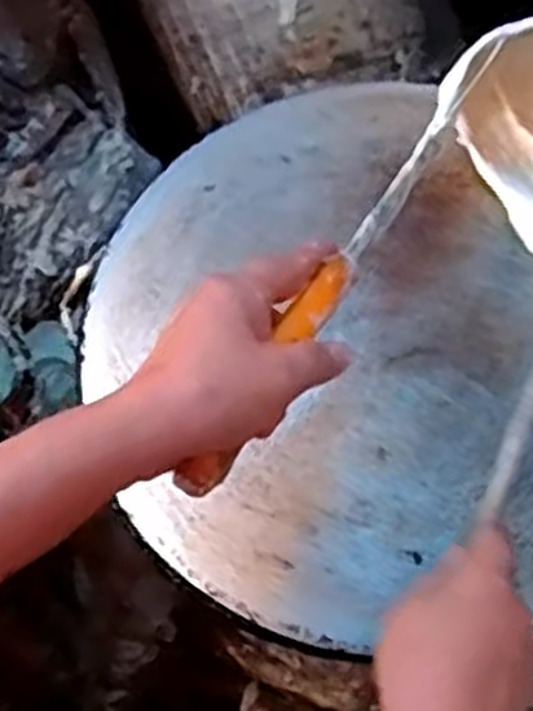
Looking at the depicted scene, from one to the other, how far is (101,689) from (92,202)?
0.466 meters

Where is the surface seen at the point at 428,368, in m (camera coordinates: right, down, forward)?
(0.094, 0.009, 0.595)

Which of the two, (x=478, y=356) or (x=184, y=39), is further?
(x=184, y=39)

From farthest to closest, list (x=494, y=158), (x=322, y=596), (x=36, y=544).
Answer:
(x=494, y=158), (x=322, y=596), (x=36, y=544)

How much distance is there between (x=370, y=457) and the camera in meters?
0.577

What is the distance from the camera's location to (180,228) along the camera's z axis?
65.5cm

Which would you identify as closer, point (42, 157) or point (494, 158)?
point (494, 158)

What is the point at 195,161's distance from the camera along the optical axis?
67.5cm

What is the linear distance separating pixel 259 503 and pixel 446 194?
0.229 metres

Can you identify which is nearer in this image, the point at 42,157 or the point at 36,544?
the point at 36,544

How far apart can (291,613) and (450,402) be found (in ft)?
0.498

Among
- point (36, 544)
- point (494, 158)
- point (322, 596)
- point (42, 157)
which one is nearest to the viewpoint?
point (36, 544)

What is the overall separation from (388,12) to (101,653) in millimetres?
653

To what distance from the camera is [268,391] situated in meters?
0.435

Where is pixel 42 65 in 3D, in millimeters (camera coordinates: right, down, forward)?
(-206, -260, 969)

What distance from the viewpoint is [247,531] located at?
560 mm

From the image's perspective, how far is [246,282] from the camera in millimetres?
457

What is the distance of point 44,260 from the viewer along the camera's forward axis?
36.23 inches

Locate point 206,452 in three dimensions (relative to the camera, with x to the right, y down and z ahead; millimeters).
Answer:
(-26, 43, 438)

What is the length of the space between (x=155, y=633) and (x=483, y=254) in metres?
0.518

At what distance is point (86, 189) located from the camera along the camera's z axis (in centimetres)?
93.7

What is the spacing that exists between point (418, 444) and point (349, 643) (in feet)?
0.393

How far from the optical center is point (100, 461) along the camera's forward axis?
39.8cm
